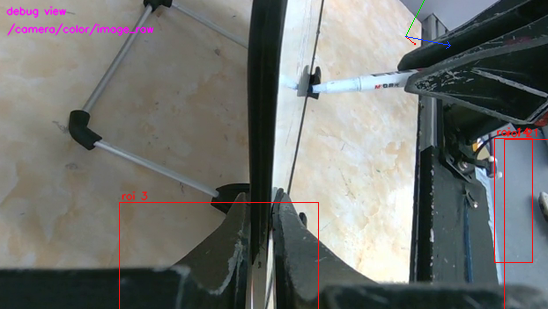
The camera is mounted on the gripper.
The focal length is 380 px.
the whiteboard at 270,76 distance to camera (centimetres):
9
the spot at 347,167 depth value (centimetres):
38
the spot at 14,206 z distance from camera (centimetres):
19
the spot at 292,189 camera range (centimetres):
32
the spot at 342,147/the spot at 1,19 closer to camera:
spot at 1,19
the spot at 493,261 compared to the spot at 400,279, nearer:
spot at 400,279
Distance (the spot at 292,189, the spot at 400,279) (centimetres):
14
